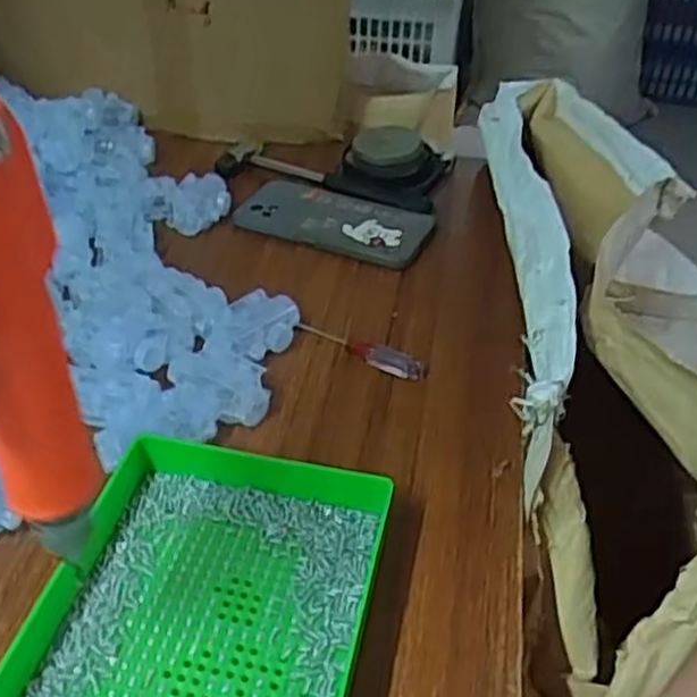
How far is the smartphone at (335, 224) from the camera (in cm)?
71.6
